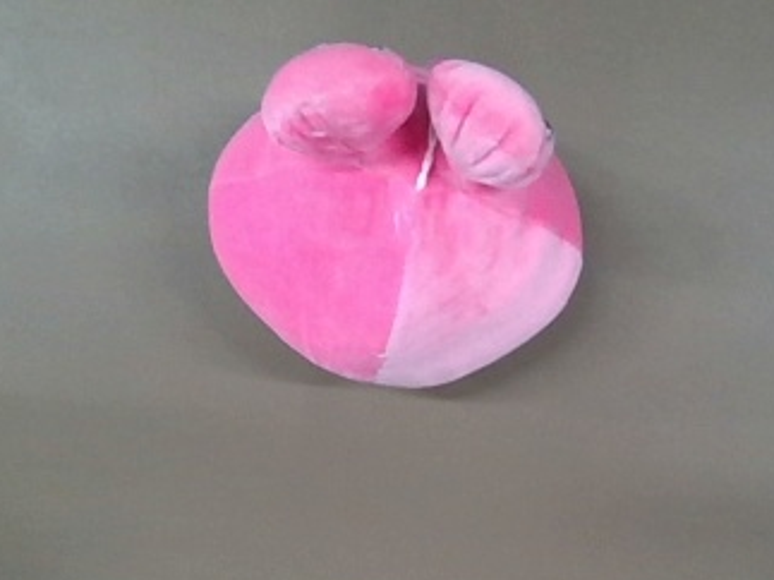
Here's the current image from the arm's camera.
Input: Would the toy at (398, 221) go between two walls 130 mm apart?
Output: No.
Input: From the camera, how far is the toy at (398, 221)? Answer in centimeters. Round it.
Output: Approximately 39 cm.
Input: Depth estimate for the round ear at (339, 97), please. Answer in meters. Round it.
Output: Approximately 0.33 m.
